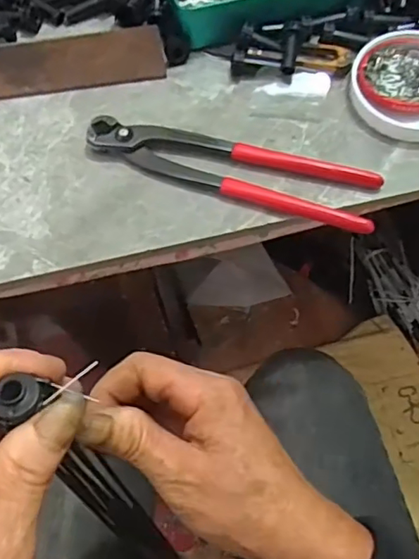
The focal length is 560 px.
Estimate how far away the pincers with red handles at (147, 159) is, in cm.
38.3
